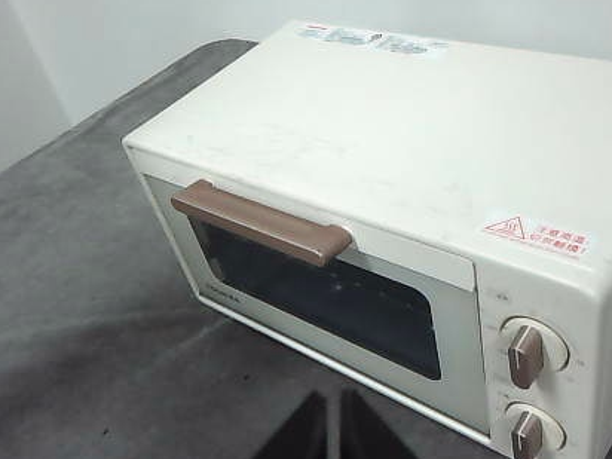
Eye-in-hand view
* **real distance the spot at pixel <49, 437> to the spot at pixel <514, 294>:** 420 mm
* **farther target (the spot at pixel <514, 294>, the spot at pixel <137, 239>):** the spot at pixel <137, 239>
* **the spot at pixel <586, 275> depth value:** 304 mm
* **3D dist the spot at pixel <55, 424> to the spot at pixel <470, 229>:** 410 mm
